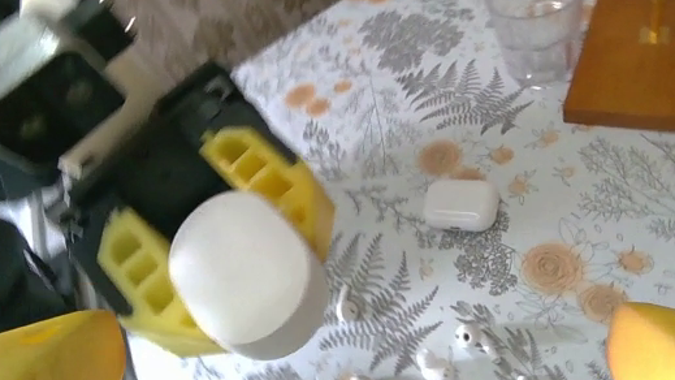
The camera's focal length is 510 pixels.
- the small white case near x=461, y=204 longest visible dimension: 58 millimeters.
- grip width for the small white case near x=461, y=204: 41 millimeters.
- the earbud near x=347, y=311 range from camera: 388 millimeters.
